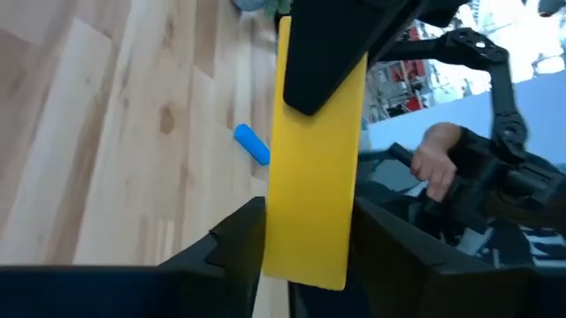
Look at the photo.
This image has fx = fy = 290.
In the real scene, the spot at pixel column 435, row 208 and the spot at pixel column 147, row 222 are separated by 46.0 cm, point to point.
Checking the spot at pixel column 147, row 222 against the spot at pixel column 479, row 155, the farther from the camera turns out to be the spot at pixel column 479, row 155.
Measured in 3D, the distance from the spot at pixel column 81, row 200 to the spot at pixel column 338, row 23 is 23.5 cm.
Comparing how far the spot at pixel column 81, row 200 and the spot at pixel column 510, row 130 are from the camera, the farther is the spot at pixel column 510, row 130.
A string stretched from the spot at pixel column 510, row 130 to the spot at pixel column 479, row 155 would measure 5.9 cm.
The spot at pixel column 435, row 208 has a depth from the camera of 50.2 cm.
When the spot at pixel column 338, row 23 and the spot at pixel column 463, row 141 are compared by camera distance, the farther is the spot at pixel column 463, row 141.
